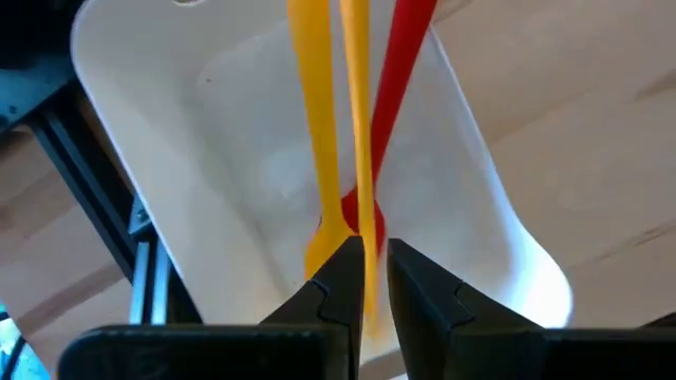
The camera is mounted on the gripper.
Distance from the surface at 581,184 to the surface at 57,167, in cm? Roughly is fine.

32

Find the distance between the surface at 225,249 and the camera. I need it in cm. Roughly is fine.

18

What's the distance from my viewpoint to the surface at 581,184, in cm? Roughly is fine.

20

